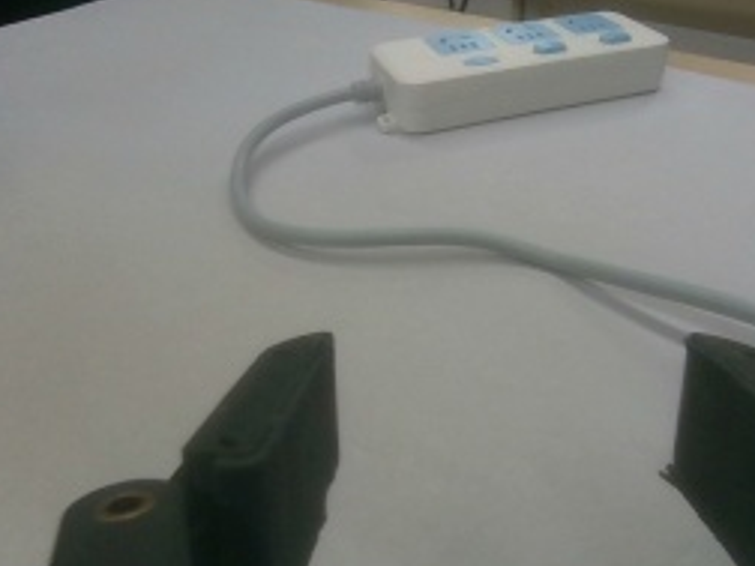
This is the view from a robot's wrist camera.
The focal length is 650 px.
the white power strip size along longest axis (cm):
16.6
